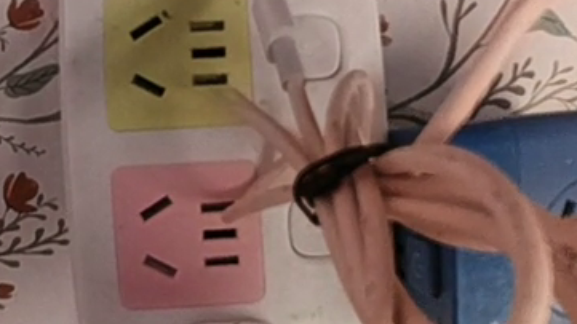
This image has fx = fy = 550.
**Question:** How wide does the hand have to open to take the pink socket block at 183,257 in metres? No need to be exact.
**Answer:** 0.03

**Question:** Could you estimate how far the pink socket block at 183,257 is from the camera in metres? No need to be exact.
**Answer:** 0.12

